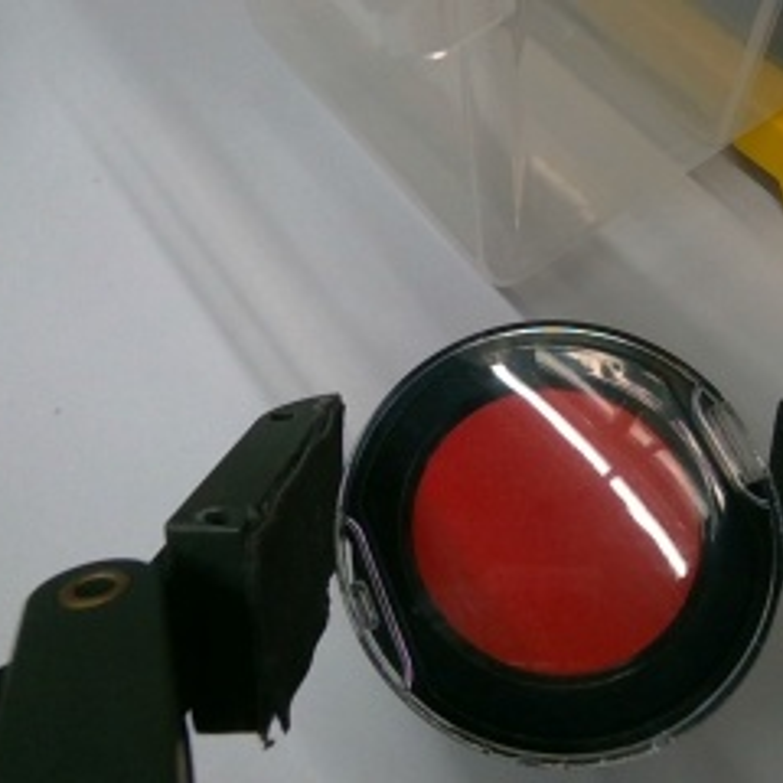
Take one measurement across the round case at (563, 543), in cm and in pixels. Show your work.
True span ≈ 5.0 cm
Endpoints: (340, 543), (781, 543)
Span in the image = 781 − 340 = 441 px
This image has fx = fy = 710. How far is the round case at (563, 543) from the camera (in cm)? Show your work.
Depth = focal length × true span ÷ span in the image = 710 × 5.0 ÷ 441 = 8.0 cm
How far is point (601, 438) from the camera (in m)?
0.09
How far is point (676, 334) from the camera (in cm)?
17.8
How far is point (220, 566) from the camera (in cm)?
6.3
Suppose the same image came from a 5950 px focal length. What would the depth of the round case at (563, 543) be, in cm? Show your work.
Depth = focal length × true span ÷ span in the image = 5950 × 5.0 ÷ 441 = 67.5 cm
